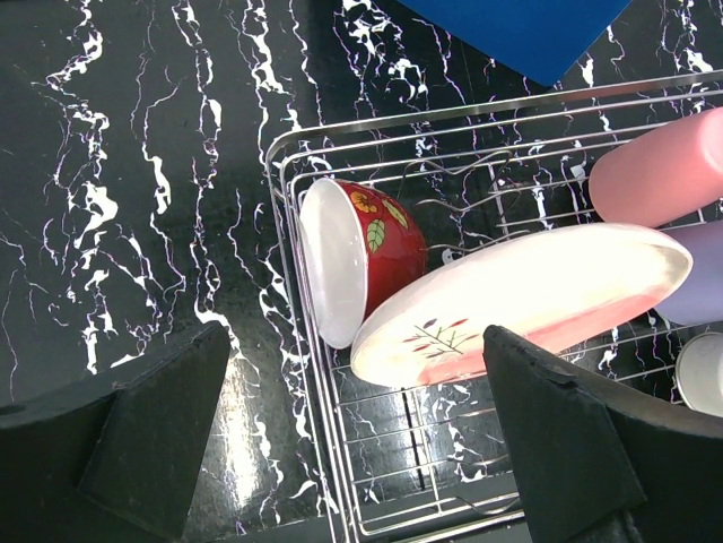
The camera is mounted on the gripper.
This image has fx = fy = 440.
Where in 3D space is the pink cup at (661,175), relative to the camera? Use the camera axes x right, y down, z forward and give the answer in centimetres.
(21.9, -7.3, 32.0)
